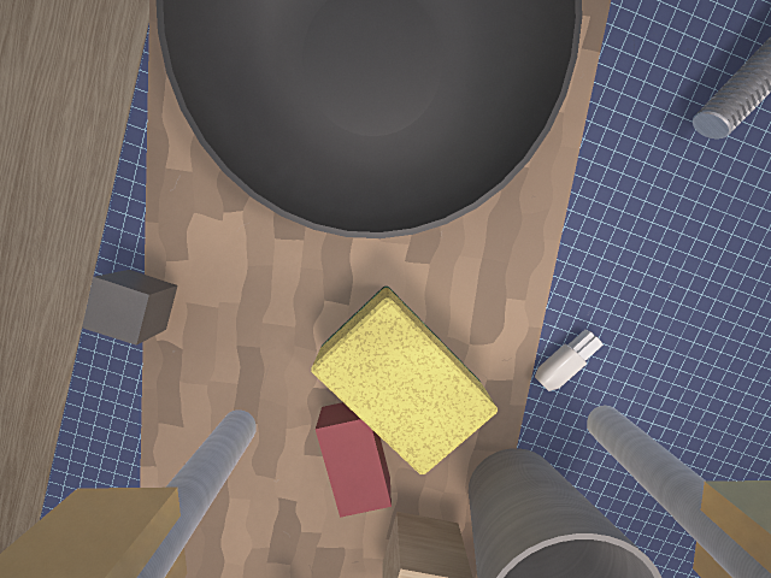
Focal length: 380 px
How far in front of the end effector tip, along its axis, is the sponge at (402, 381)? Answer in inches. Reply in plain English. Counting only the direction the gripper points, the sponge at (402, 381) is ahead of the jaw tips by 3.3 in.
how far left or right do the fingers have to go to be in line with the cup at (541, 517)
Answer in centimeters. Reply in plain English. The side-to-side move that centers the gripper on the cup at (541, 517) is 6.5 cm right.
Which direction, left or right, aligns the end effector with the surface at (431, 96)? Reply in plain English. To line up with the surface at (431, 96), the gripper must shift right.
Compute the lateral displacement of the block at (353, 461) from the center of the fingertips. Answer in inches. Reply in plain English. Seen from the wrist camera, the block at (353, 461) is offset from the fingertips by 1.2 in left.
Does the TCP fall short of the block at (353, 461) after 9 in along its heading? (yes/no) No
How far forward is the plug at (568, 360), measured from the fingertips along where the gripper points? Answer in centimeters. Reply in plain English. Along the gripper's pointing direction, the plug at (568, 360) lies ahead of the fingertips by 11.1 cm.
